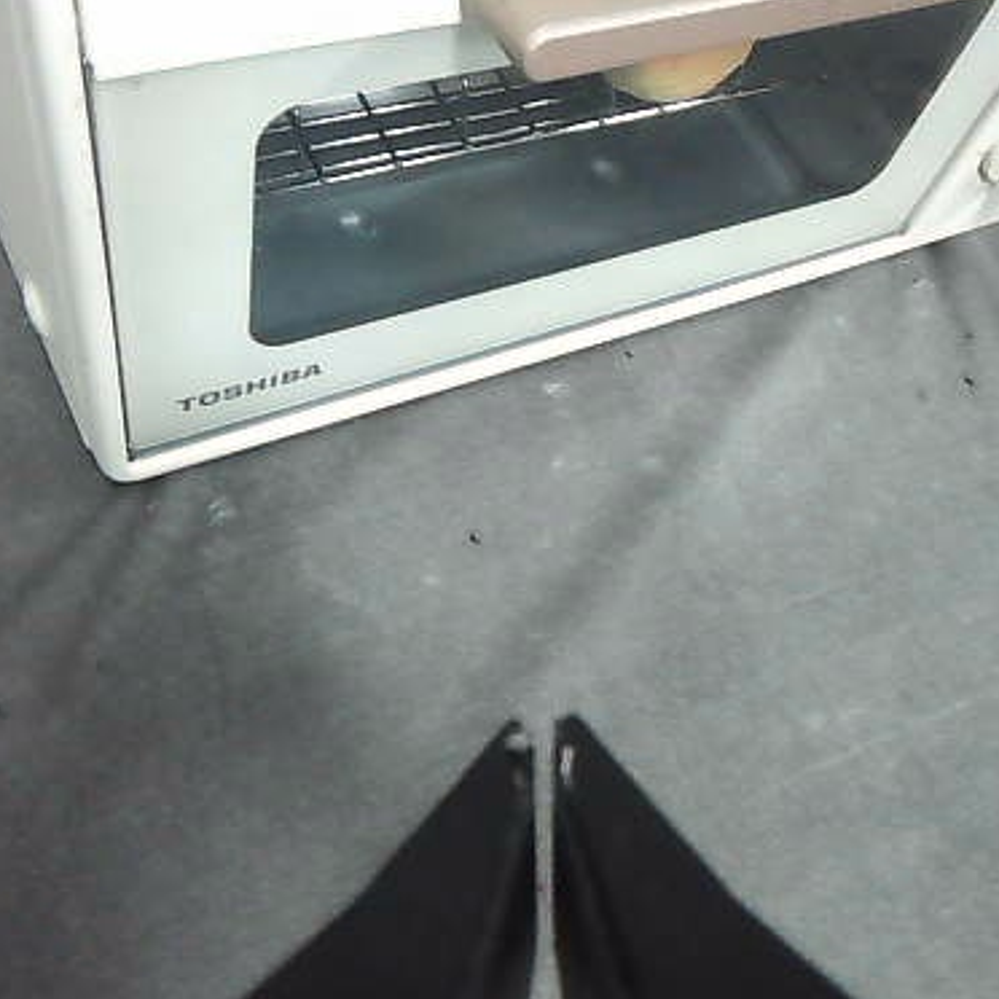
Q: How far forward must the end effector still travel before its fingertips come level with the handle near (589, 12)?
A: About 14.1 cm
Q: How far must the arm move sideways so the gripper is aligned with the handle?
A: Right by 0.9 cm
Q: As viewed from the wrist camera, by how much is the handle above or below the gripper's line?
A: Up by 7.1 cm
